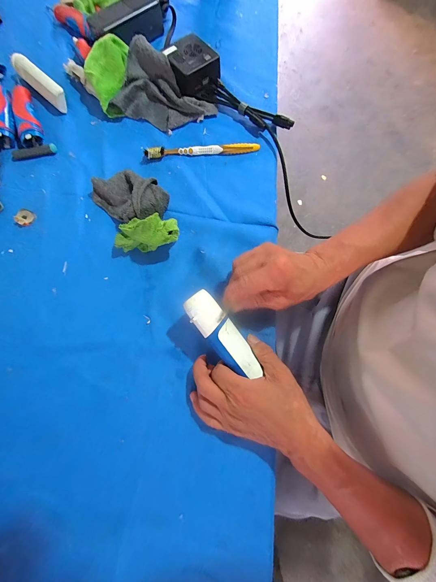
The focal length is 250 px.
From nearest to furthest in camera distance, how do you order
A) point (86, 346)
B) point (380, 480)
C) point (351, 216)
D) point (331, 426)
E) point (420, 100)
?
point (380, 480)
point (86, 346)
point (331, 426)
point (351, 216)
point (420, 100)

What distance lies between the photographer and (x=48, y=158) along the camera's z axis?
40.5cm

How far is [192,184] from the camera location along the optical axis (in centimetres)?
39.2

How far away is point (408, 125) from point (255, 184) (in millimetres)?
1249

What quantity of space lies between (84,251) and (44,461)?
0.886 feet

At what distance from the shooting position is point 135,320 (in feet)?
1.10

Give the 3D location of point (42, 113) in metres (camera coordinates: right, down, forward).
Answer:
(-0.303, -0.305, 0.425)

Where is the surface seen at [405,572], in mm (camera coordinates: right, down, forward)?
(177, 265, 233)

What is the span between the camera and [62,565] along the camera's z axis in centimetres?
26.3

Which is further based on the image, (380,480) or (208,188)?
(208,188)

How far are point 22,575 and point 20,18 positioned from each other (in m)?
0.91

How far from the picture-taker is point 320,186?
1089mm

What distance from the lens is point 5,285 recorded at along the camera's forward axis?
35.0cm

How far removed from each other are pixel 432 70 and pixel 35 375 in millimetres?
2032

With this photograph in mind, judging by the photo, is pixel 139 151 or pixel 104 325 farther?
pixel 139 151

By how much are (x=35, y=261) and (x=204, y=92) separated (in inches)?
15.45

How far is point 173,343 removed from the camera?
327 millimetres

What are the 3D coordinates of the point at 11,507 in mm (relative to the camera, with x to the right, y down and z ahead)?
(-229, 240, 274)

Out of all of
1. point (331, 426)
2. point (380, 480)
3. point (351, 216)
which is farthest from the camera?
point (351, 216)

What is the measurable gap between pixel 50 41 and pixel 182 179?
16.93 inches

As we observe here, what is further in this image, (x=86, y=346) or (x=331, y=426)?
(x=331, y=426)

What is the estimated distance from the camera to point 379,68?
128.2 centimetres

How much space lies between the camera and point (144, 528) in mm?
277
